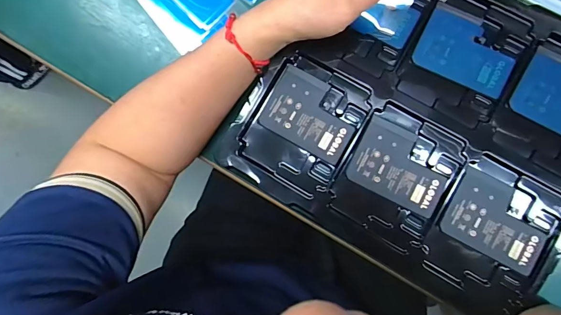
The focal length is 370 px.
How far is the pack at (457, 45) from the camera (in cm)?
35.3
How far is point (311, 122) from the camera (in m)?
0.357
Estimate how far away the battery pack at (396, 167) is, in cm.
34.8
